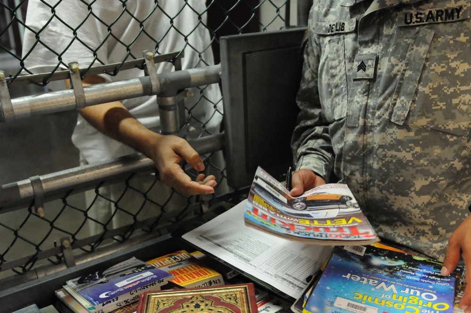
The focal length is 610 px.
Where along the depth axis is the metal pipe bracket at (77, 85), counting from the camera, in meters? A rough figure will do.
1.08 m
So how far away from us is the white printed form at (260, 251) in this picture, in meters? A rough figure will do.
1.15 m
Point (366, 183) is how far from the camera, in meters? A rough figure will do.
1.21 m
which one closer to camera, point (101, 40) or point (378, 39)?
Point (378, 39)
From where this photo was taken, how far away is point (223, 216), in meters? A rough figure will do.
1.27 m
